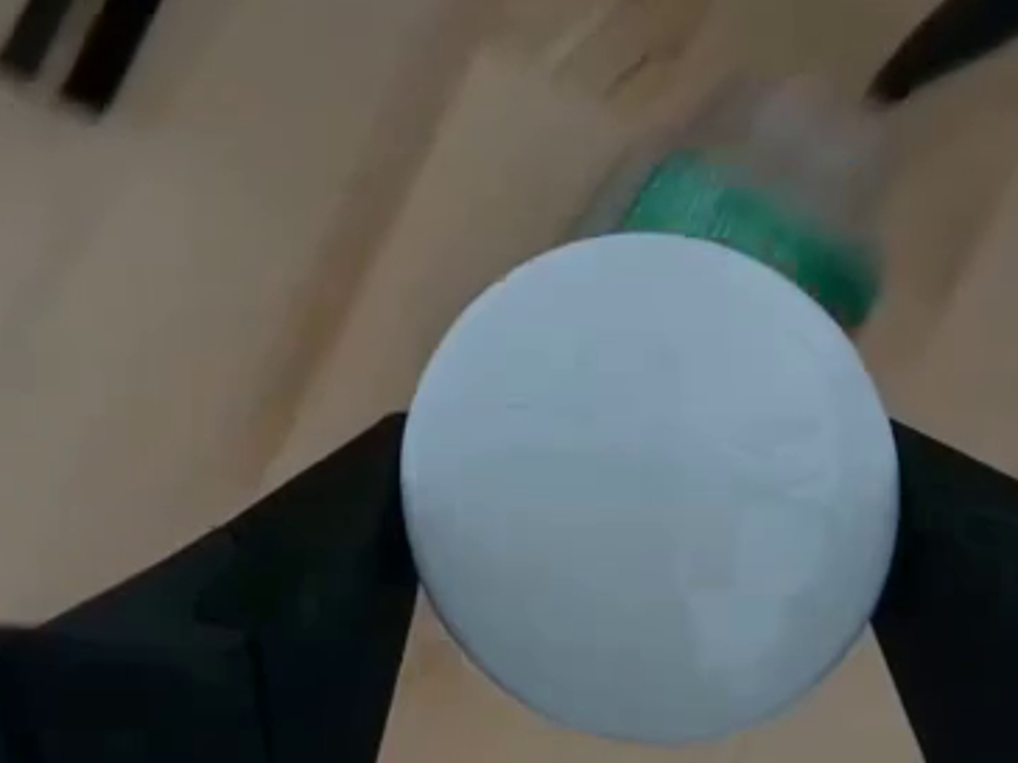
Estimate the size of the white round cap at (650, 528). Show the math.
Physical size ≈ 4.9 cm
Opposite edges: (650, 236), (650, 742)
Size in the image = 742 − 236 = 506 px
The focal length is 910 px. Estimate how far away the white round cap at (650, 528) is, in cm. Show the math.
Distance = focal length × physical size / size in the image = 910 × 4.9 / 506 = 8.8 cm
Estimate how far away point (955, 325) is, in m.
0.246
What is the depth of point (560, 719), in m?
0.085
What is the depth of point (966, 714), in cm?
7.8
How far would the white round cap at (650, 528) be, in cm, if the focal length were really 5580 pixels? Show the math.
Distance = focal length × physical size / size in the image = 5580 × 4.9 / 506 = 54.0 cm
